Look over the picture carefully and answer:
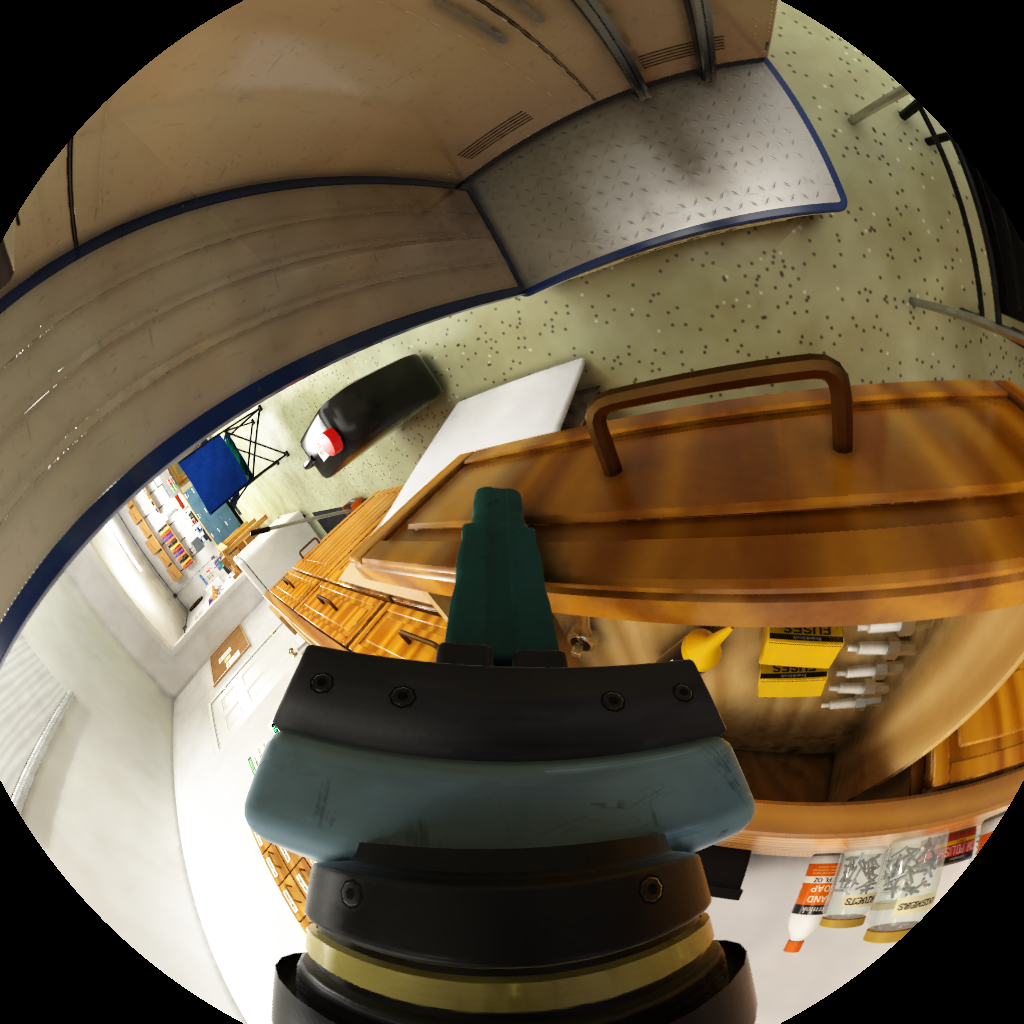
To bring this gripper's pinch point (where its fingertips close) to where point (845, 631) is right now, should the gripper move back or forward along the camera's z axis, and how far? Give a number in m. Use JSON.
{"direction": "forward", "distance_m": 0.021}

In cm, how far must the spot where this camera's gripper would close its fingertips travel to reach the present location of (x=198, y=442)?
32.6

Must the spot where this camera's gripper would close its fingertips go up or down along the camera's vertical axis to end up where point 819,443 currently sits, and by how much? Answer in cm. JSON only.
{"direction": "up", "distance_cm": 2.5}

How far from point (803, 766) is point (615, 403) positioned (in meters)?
0.64

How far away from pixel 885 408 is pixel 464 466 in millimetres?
306

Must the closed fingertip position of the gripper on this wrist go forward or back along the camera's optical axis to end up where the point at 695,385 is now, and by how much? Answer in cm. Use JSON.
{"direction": "back", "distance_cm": 5.4}

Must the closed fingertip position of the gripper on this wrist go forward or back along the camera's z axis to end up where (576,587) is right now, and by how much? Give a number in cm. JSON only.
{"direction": "back", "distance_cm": 5.2}

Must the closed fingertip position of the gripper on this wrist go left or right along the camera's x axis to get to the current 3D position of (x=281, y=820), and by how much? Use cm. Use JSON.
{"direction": "left", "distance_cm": 2.4}

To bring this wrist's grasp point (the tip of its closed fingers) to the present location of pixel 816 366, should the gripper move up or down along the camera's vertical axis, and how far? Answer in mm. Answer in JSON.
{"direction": "up", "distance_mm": 47}

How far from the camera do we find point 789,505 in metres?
0.09

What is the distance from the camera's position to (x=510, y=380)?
41.90 inches

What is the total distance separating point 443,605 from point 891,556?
0.890ft

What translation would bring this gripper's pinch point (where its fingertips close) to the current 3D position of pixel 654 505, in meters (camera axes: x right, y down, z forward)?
(0.063, 0.002, -0.040)

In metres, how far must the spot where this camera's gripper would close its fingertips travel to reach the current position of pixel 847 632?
0.32

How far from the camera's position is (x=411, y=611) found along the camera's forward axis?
2.236ft

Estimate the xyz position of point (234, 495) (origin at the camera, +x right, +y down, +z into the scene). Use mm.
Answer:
(-2049, -122, 2002)

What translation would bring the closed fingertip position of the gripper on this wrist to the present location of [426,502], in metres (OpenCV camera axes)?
(-0.059, -0.003, 0.096)

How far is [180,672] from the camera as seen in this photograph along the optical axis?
2.32 meters

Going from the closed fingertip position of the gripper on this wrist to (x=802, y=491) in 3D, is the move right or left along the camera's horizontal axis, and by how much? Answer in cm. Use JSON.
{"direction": "right", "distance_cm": 10.8}

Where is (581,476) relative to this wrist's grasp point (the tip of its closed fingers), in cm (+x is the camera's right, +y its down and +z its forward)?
(4.3, -1.4, 0.7)
